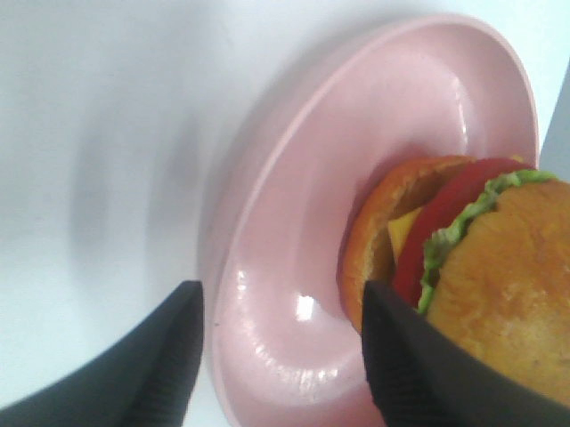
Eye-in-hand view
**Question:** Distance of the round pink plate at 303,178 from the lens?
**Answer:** Approximately 179mm.

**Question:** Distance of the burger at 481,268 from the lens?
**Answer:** Approximately 158mm.

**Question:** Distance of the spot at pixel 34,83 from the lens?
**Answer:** Approximately 119mm.

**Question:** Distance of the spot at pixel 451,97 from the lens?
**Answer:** Approximately 222mm.

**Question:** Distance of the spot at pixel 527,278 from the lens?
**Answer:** Approximately 152mm.

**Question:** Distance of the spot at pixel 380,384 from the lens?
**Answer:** Approximately 107mm.

